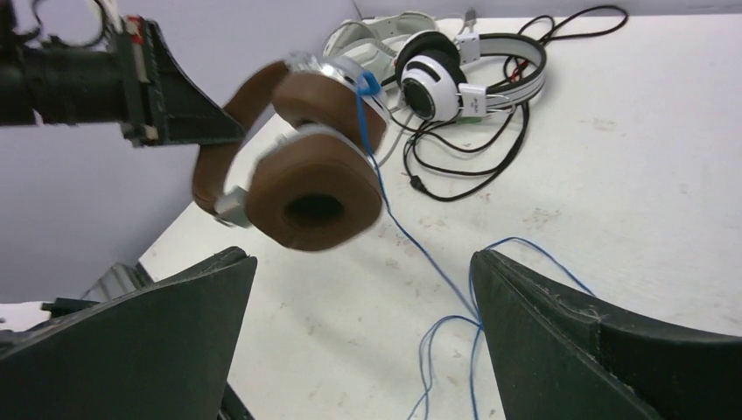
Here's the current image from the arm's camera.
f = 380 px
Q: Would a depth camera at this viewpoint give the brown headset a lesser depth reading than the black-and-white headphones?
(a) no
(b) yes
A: b
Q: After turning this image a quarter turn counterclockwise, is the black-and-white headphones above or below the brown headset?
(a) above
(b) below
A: a
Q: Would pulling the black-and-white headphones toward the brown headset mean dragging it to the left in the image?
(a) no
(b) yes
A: b
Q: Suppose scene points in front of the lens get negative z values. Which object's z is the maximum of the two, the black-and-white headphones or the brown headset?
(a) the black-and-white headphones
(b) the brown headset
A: b
